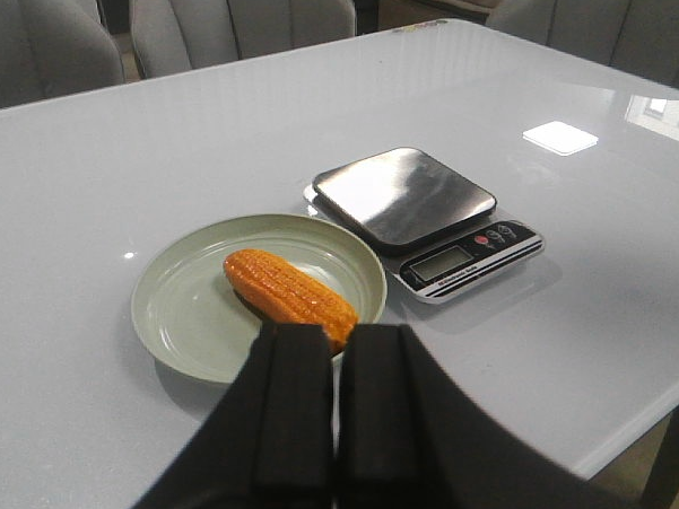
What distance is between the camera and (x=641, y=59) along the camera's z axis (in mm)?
1068

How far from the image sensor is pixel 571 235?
21.45 inches

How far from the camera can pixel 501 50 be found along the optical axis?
97.8cm

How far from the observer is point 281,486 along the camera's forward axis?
73mm

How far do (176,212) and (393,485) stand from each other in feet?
1.744

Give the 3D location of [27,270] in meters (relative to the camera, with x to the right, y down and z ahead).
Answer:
(-0.279, 0.014, 0.500)

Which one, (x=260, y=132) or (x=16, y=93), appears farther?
(x=16, y=93)

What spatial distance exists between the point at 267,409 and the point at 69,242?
1.680ft

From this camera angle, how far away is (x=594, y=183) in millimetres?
621

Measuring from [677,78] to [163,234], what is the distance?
986 mm

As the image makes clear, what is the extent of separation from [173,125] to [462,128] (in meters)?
0.385

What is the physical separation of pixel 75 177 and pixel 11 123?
19.4 cm

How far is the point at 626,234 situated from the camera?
547 millimetres

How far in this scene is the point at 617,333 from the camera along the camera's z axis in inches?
17.44

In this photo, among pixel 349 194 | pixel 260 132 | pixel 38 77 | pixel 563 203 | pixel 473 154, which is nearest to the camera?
pixel 349 194

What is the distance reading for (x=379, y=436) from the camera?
8.5 cm

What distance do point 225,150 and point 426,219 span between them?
30.2 cm

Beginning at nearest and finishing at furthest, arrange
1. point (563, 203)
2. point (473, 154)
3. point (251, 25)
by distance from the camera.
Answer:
1. point (563, 203)
2. point (473, 154)
3. point (251, 25)

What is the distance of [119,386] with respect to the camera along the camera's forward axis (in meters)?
0.398

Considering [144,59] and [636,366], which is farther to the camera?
[144,59]

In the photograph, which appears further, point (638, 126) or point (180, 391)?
point (638, 126)

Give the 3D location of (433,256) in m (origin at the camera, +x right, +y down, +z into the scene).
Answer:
(0.080, 0.002, 0.475)

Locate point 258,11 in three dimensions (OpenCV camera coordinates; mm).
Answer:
(-177, -528, 1191)
